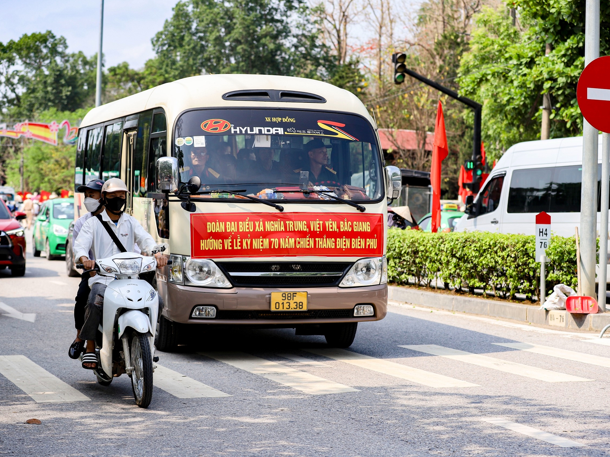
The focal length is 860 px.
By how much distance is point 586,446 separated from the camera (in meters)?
5.30

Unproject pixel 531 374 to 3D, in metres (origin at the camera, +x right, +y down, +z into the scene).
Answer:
(2.05, 1.32, 7.78)

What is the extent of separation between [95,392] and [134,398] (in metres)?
0.53

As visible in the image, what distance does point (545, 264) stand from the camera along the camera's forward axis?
11.6m

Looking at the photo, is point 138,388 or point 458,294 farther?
point 458,294

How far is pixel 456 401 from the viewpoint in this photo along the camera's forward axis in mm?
6599

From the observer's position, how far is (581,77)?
10351 millimetres

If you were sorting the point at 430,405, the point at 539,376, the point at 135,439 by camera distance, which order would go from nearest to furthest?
the point at 135,439
the point at 430,405
the point at 539,376

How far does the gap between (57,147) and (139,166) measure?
62629mm

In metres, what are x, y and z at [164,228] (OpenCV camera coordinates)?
(-1.42, 0.00, 8.69)

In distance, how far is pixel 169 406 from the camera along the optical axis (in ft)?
21.0

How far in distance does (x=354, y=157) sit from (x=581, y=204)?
4.13 metres

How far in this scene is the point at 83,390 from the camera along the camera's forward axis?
22.9 feet

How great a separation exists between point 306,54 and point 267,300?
54.9 metres

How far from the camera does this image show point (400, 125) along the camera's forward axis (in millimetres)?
42417

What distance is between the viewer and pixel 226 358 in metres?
8.60

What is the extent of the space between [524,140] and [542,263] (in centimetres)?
1351

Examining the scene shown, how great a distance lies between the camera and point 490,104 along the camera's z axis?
2348cm

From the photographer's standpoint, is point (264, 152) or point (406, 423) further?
point (264, 152)

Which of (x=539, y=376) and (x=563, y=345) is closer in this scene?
(x=539, y=376)

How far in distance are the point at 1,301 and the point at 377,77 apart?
33.3 meters

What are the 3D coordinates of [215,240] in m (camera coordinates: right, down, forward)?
(-0.85, 0.11, 8.19)

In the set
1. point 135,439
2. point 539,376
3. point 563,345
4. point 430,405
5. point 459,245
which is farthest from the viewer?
point 459,245
